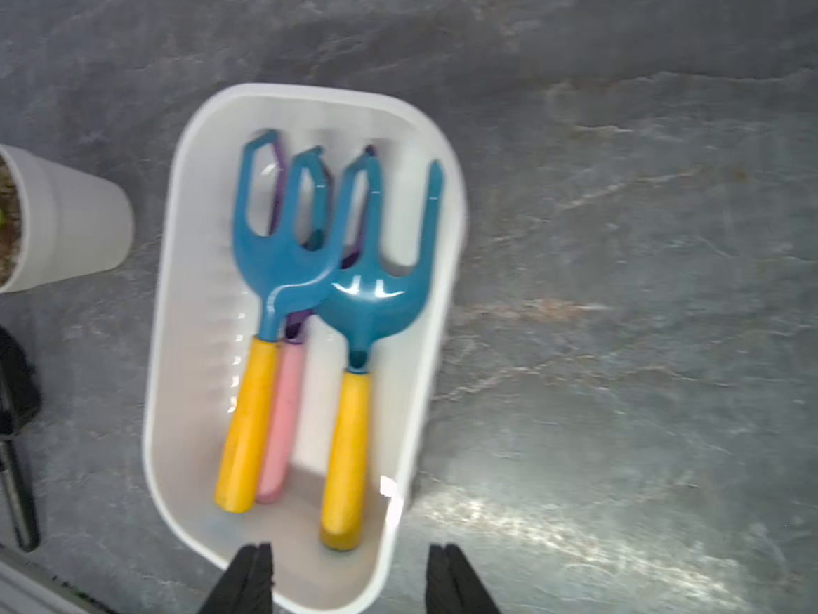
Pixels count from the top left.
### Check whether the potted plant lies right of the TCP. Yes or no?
no

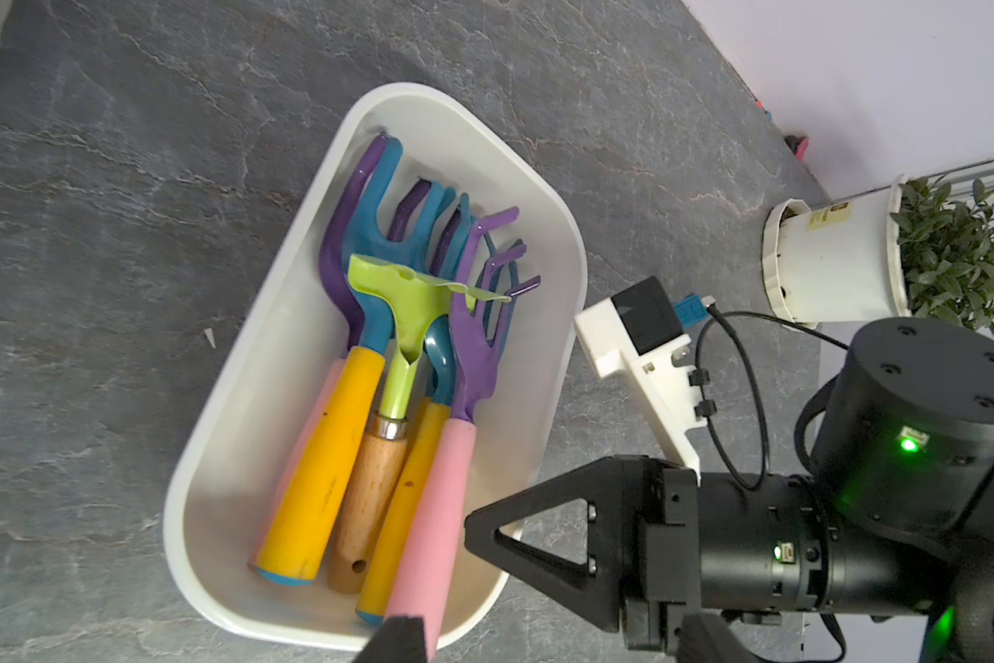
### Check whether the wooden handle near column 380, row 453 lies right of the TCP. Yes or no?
no

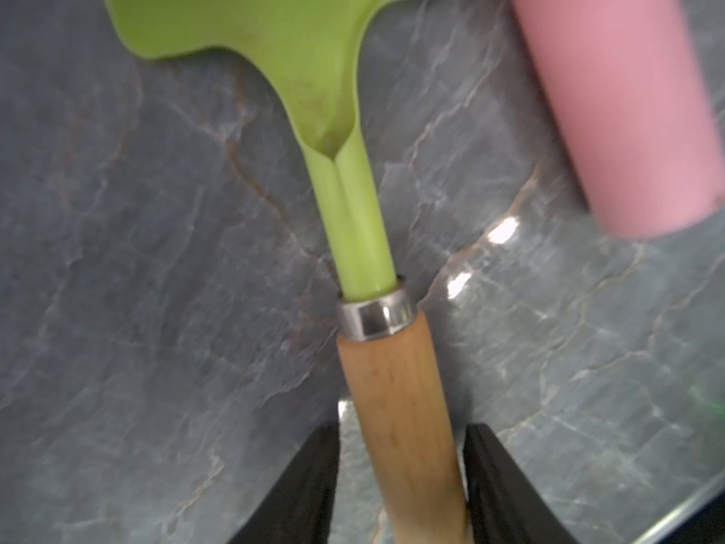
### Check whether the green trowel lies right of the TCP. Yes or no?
no

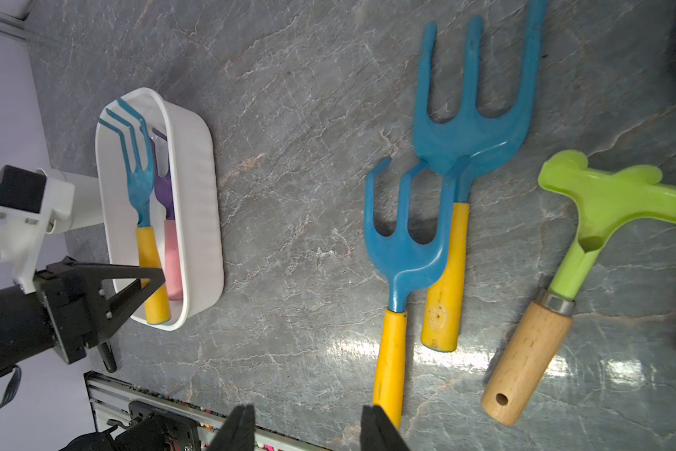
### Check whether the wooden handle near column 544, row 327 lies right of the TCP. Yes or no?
yes

